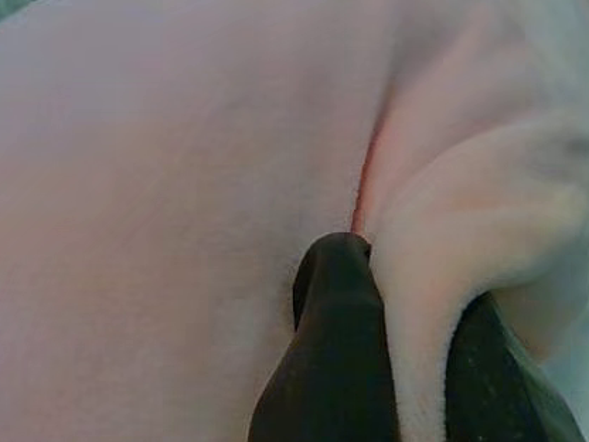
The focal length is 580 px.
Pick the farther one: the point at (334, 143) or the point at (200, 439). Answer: point at (334, 143)
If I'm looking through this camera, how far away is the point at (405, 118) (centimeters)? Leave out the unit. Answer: 11.4
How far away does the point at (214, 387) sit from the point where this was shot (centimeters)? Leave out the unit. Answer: 7.8
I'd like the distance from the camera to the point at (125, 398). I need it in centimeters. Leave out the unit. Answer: 7.5
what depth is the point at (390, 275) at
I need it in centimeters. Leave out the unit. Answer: 7.4
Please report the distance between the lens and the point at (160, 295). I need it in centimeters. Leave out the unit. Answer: 8.4
